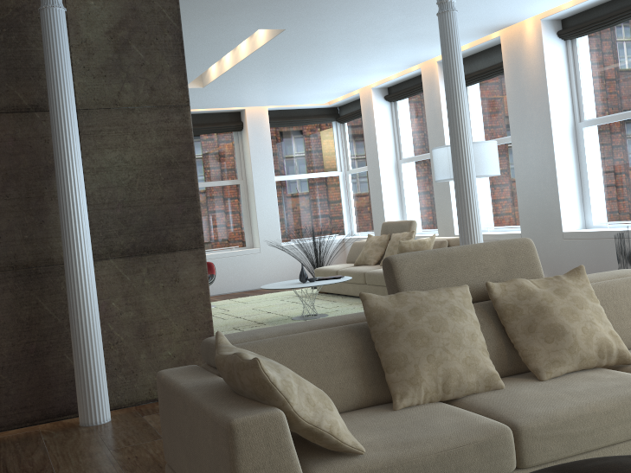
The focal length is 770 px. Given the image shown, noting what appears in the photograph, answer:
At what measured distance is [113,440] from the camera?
4.36 m

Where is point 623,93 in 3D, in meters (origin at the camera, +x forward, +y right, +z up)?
(7.88, 3.16, 1.46)

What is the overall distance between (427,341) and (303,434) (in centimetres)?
78

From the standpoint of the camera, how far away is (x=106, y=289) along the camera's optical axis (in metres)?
5.09

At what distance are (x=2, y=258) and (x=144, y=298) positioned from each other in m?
0.94

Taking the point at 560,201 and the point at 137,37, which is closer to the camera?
the point at 137,37

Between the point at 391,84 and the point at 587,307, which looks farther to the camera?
the point at 391,84

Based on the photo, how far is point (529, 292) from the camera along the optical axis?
336 centimetres

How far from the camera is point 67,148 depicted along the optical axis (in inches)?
185

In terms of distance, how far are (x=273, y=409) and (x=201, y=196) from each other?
10.6 m

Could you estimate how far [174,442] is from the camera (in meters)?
2.92

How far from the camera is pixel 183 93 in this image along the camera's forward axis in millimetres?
5313

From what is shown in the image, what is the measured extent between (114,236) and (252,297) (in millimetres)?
6353

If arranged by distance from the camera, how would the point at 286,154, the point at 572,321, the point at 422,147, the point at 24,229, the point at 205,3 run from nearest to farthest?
the point at 572,321, the point at 24,229, the point at 205,3, the point at 422,147, the point at 286,154

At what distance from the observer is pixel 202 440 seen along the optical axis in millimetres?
2526

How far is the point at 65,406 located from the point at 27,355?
16.4 inches

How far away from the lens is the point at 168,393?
293cm

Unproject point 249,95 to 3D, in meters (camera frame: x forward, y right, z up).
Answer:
(11.31, -0.98, 2.09)

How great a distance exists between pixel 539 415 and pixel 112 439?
2.60 m

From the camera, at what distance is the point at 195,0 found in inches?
244

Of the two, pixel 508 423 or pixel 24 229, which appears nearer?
pixel 508 423

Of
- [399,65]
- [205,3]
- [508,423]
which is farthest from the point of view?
[399,65]

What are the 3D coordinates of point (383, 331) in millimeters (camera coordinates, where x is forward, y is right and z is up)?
(3045, 269, -375)
